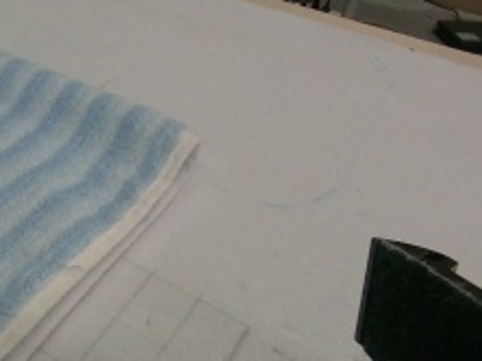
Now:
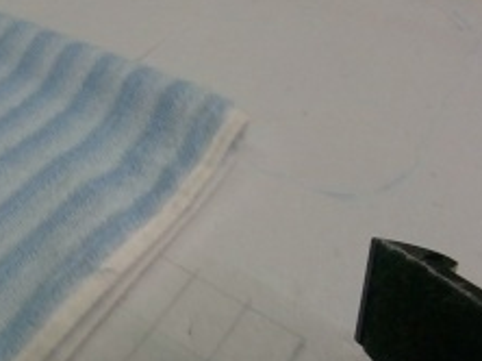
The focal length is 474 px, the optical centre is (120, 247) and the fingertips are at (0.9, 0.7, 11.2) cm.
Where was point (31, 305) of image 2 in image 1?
[4, 298]
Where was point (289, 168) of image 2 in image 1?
[235, 183]
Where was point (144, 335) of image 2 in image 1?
[107, 326]
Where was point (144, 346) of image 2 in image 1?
[107, 335]
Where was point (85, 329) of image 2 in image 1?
[54, 319]
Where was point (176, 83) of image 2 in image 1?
[136, 108]
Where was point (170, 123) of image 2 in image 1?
[130, 143]
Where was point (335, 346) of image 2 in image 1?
[275, 333]
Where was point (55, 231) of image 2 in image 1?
[26, 234]
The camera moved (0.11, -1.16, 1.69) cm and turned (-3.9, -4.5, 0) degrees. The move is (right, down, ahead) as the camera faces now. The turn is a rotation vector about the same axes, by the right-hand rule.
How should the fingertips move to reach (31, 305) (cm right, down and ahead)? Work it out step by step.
Same point in image 1: (4, 298)
Lens distortion: small
Without the rotation = (4, 298) rotated by (3.9, 4.5, 0) degrees = (43, 265)
Parallax in y = 265 - 305 = -40 px
Pixels from centre = 265 - 247 = 18 px
Depth = (focal length * move down - pixels from centre * move ahead) / parallax = (474 * (-1.16) - 18 * 1.69) / (-40) = (-549.84 - 30.42) / (-40) = -580.26 / (-40) = 14.5 cm
Right of the camera = (x - centre x) * depth / focal length = (31 - 120) * 14.5 / 474 = -2.7 cm
Down from the camera = (y - centre y) * depth / focal length = (305 - 247) * 14.5 / 474 = 1.8 cm
Offset = (right, down, depth) - fingertips = (-2.7, 1.8, 14.5) - (0.9, 0.7, 11.2) = (-3.6, 1.1, 3.3) cm
If I closed now, would that point be between the fingertips? no
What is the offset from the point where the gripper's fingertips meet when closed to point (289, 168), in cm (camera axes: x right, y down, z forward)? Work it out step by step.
Same point in image 1: (235, 183)
Lens distortion: small
Without the rotation = (235, 183) rotated by (3.9, 4.5, 0) degrees = (277, 148)
Parallax in y = 148 - 168 = -20 px
Pixels from centre = 148 - 247 = -99 px
Depth = (focal length * move down - pixels from centre * move ahead) / parallax = (474 * (-1.16) - (-99) * 1.69) / (-20) = (-549.84 - (-167.31)) / (-20) = -382.53 / (-20) = 19.1 cm
Right of the camera = (x - centre x) * depth / focal length = (289 - 120) * 19.1 / 474 = 6.8 cm
Down from the camera = (y - centre y) * depth / focal length = (168 - 247) * 19.1 / 474 = -3.2 cm
Offset = (right, down, depth) - fingertips = (6.8, -3.2, 19.1) - (0.9, 0.7, 11.2) = (5.9, -3.9, 7.9) cm
If I closed now, would that point be between the fingertips? no
